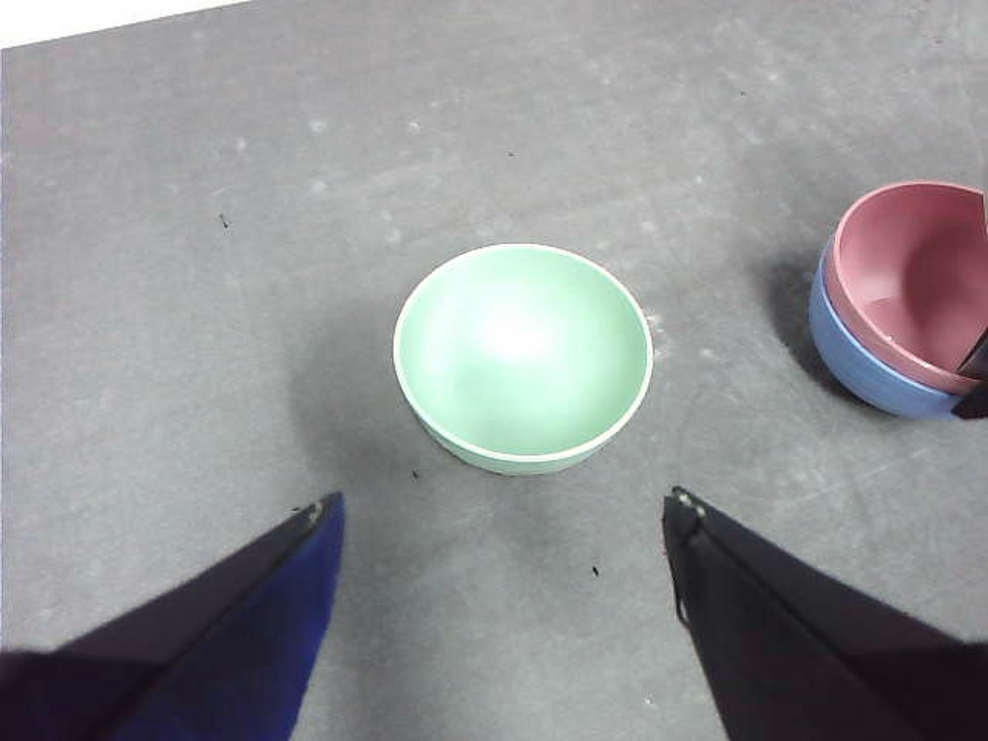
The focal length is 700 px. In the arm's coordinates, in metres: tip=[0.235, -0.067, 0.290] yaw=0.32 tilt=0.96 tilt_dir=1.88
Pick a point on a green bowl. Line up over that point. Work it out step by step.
Green bowl: at (522, 343)
Where the gripper would land: (503, 735)
Error right in the picture: about 0.015 m
Error up in the picture: about 0.236 m
Picture right, in the arm's axes = (cos(yaw), sin(yaw)) = (cos(0.32), sin(0.32)) = (0.949, 0.315)
Picture up, in the arm's axes = (-sin(yaw), cos(yaw)) = (-0.315, 0.949)
Move = error right * picture right + error up * picture up = 0.015 * (0.949, 0.315) + 0.236 * (-0.315, 0.949) = (-0.060, 0.229) m
New position = tip + move = (0.235, -0.067) + (-0.060, 0.229) = (0.175, 0.162) m
Length of the move = sqrt((-0.060)^2 + 0.229^2) = 0.237 m
Lined up before moving (within 0.02 m)? 0.237 >= 0.02, so no
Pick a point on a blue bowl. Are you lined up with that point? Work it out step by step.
Blue bowl: at (869, 378)
Where the gripper would land: (503, 735)
Error right in the picture: about 0.217 m
Error up in the picture: about 0.177 m
Picture right, in the arm's axes = (cos(yaw), sin(yaw)) = (cos(0.32), sin(0.32)) = (0.949, 0.315)
Picture up, in the arm's axes = (-sin(yaw), cos(yaw)) = (-0.315, 0.949)
Move = error right * picture right + error up * picture up = 0.217 * (0.949, 0.315) + 0.177 * (-0.315, 0.949) = (0.150, 0.236) m
New position = tip + move = (0.235, -0.067) + (0.150, 0.236) = (0.385, 0.169) m
Length of the move = sqrt(0.150^2 + 0.236^2) = 0.280 m
Lined up (within 0.02 m)? 0.280 >= 0.02, so no
